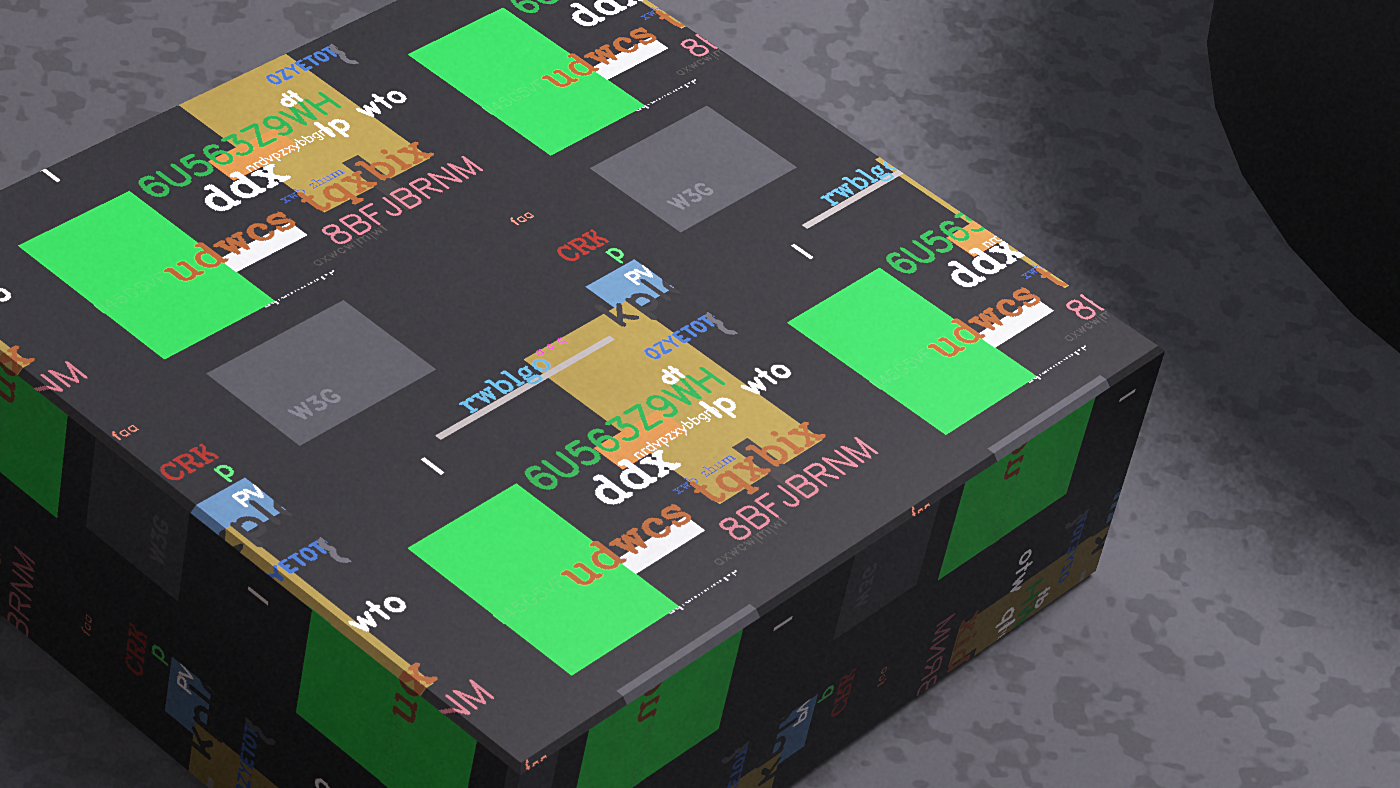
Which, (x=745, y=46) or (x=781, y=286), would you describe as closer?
(x=781, y=286)

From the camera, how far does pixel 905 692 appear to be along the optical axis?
55.4 centimetres

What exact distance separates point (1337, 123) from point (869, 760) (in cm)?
13.7

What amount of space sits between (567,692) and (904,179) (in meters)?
0.113

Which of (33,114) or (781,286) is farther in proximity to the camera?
(33,114)

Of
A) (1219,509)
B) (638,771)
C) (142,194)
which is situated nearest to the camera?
(638,771)

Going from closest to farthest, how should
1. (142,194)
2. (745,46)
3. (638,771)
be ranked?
1. (638,771)
2. (142,194)
3. (745,46)

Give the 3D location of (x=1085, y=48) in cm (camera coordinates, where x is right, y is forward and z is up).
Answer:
(6.0, 67.7, 5.4)

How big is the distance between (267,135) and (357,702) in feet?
0.309

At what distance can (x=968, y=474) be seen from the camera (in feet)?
1.745

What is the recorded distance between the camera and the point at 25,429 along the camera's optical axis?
20.47 inches

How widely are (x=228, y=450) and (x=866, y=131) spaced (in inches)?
6.58

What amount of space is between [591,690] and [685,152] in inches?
4.07

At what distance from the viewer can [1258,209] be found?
2.141 ft

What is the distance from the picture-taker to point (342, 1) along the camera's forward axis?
0.653m

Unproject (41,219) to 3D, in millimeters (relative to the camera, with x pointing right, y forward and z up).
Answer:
(-82, 538, 22)

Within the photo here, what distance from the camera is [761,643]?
51.1 cm

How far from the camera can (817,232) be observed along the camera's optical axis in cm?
56.3

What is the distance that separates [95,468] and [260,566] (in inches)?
1.10

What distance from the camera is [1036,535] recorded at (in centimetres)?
55.9

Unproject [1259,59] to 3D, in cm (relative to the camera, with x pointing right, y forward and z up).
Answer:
(8.4, 65.1, 5.0)

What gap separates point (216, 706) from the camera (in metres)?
0.516
